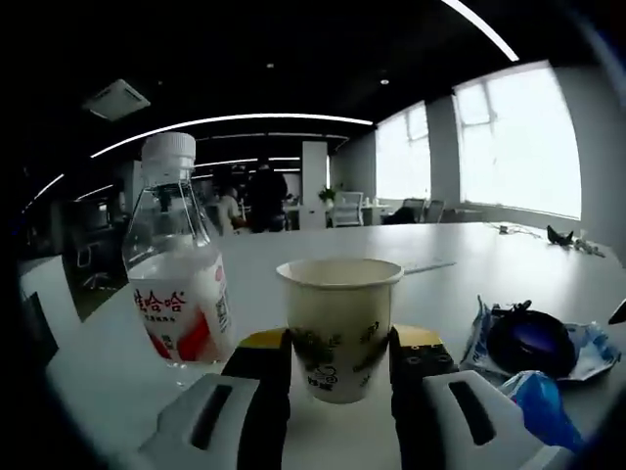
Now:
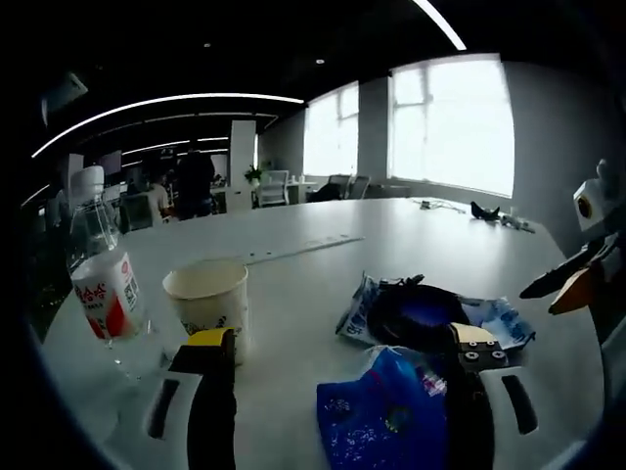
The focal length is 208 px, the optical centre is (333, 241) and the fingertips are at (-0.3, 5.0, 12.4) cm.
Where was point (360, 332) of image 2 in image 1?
[484, 360]
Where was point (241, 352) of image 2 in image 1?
[370, 383]
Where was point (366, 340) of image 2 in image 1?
[491, 368]
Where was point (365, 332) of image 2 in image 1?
[488, 360]
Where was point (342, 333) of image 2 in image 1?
[468, 362]
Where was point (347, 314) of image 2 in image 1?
[471, 341]
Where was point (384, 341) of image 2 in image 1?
[509, 368]
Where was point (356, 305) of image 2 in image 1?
[477, 332]
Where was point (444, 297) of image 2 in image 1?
[550, 322]
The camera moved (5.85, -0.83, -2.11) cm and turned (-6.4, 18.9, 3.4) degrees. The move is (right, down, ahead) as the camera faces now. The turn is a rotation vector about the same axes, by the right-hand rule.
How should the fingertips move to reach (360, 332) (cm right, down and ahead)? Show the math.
In image 1: (484, 360)
Lens distortion: too large to triangulate
Estimated depth ≈ 18.5 cm
Right of the camera ≈ 2.6 cm
Down from the camera ≈ 8.7 cm
From the fingertips = (right, down, depth) - fingertips = (2.6, 8.7, 18.5) - (-0.3, 5.0, 12.4) = (2.9, 3.7, 6.1) cm
Between the fingers? no
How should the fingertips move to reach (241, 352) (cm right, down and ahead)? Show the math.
In image 1: (370, 383)
Lens distortion: too large to triangulate
Estimated depth ≈ 14.4 cm
Right of the camera ≈ -7.7 cm
Down from the camera ≈ 9.2 cm
From the fingertips = (right, down, depth) - fingertips = (-7.7, 9.2, 14.4) - (-0.3, 5.0, 12.4) = (-7.4, 4.2, 2.0) cm
Between the fingers? no
